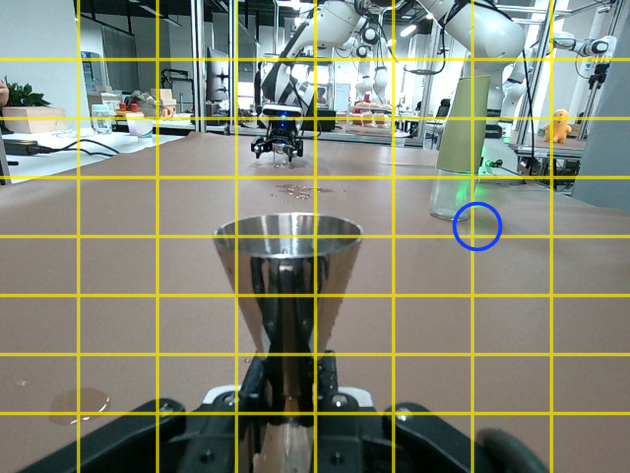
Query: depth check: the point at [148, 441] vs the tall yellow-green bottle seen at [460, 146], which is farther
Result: Probably the tall yellow-green bottle seen at [460, 146].
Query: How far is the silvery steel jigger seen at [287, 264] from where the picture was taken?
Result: The camera is 4.0 in from the silvery steel jigger seen at [287, 264].
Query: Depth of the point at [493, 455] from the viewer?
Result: I'd say 3.6 in.
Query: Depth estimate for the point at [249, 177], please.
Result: Around 34.9 in.
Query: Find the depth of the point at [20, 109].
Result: Its depth is about 57.2 in.
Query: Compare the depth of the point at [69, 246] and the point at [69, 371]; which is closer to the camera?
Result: Should be the point at [69, 371].
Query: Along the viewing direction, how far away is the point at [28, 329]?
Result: Somewhere near 11.5 in.
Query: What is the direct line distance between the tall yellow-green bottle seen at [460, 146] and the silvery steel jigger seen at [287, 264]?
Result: Roughly 23.4 in.
